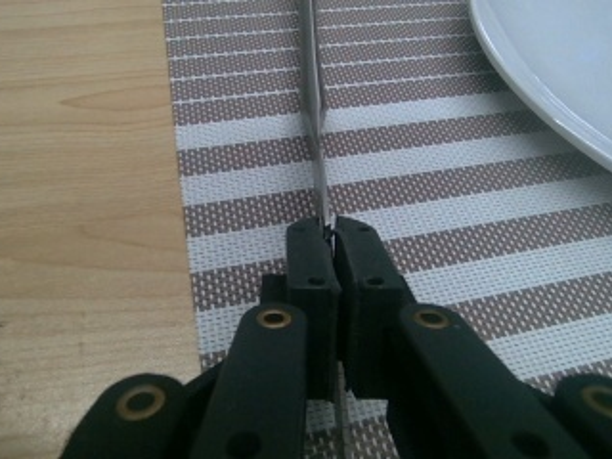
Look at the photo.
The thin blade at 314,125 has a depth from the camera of 0.144 m.
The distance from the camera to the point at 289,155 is 0.138 m.
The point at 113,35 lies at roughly 0.164 m from the camera.
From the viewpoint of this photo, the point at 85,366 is 0.097 m away.
